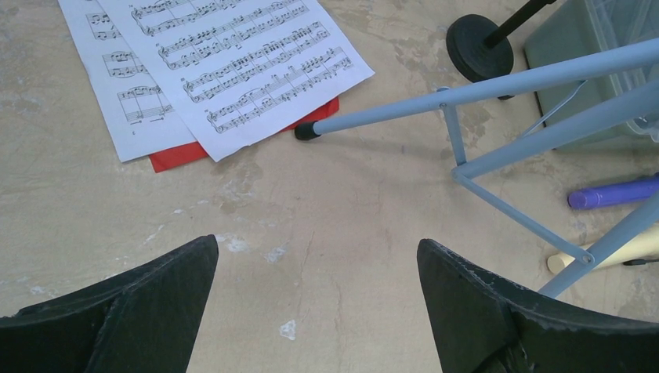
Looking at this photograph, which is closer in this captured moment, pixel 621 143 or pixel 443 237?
pixel 443 237

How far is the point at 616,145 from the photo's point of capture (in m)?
0.481

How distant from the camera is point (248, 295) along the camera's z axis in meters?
0.306

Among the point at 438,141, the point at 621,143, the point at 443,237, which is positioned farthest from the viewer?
the point at 621,143

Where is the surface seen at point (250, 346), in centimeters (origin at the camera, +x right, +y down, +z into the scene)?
(-7.0, 14.1, 29.6)

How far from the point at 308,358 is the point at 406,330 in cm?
10.7

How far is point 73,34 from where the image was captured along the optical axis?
0.307 m

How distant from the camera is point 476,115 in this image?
17.94 inches

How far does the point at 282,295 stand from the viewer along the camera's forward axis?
31.5 cm

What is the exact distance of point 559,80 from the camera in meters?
0.207

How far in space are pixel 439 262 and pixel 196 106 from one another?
0.287 metres

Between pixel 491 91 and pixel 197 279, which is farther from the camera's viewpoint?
pixel 491 91

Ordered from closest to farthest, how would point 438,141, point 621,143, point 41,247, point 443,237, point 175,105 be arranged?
point 41,247, point 175,105, point 443,237, point 438,141, point 621,143

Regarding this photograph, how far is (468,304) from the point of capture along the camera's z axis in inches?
3.67

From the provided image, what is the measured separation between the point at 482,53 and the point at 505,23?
44 millimetres

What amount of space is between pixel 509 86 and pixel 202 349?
0.311 m

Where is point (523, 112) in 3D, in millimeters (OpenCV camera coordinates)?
(283, -108, 488)

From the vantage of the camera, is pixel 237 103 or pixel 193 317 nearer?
pixel 193 317

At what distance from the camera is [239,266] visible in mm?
309

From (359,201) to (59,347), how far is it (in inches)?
12.38

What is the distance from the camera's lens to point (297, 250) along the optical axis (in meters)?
0.330

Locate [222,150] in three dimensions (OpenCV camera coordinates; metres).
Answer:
(-0.099, -0.034, 0.314)

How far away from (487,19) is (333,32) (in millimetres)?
246
